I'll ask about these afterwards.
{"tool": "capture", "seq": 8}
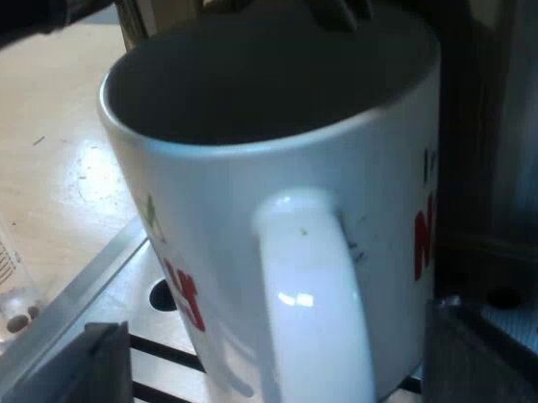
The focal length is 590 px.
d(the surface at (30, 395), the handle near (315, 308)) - 44 mm.
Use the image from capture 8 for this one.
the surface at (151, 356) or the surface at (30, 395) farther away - The surface at (151, 356).
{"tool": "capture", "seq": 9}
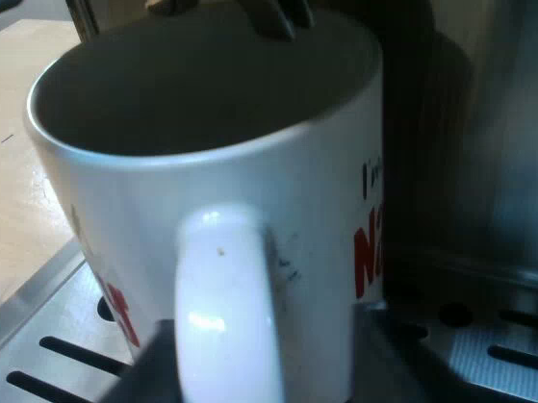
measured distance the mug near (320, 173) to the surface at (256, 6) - 40 mm.
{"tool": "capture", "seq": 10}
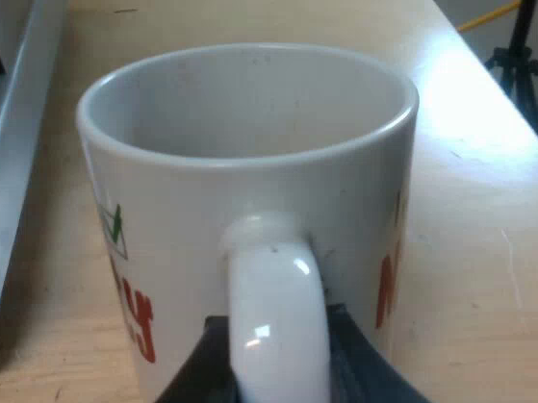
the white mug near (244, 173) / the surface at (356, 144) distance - 27 mm.
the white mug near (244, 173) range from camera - 122 mm.
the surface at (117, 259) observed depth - 151 mm.
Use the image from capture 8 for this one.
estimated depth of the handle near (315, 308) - 96 mm.
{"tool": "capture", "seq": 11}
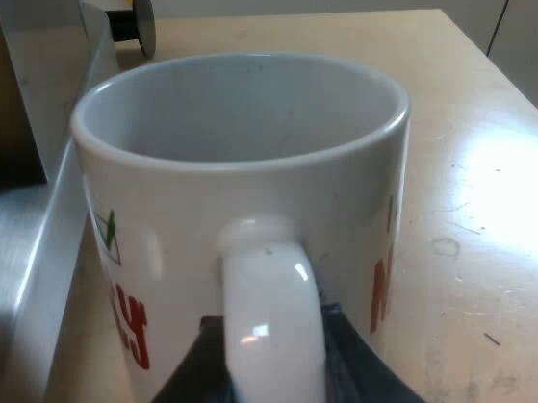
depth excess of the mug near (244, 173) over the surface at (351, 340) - 30 mm.
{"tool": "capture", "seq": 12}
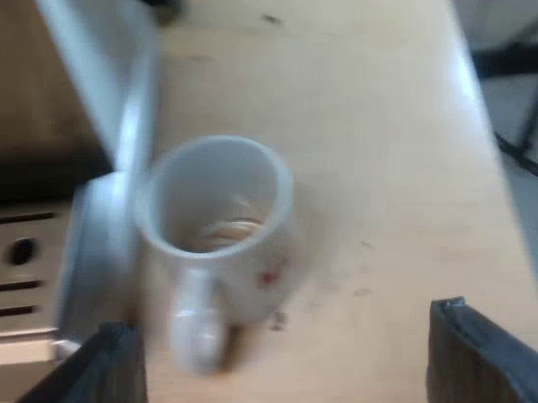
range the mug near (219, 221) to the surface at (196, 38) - 221 mm.
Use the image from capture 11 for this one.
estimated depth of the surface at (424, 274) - 259 mm.
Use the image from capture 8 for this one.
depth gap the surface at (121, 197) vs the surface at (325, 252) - 268 mm.
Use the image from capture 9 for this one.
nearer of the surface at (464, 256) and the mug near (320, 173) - The mug near (320, 173).
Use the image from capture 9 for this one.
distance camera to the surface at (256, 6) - 127 mm.
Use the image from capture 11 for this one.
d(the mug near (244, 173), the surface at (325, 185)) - 19 mm.
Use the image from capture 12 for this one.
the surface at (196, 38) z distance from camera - 555 mm.
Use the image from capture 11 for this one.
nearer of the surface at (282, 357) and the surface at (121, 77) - The surface at (282, 357).
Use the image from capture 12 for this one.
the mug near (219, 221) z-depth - 412 mm.
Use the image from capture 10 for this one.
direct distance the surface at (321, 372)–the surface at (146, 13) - 424 mm.
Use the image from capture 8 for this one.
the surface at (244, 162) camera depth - 112 mm.
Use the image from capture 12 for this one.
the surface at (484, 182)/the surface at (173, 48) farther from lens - The surface at (173, 48).
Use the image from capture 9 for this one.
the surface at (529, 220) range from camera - 185 mm.
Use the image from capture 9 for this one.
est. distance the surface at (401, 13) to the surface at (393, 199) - 65 mm.
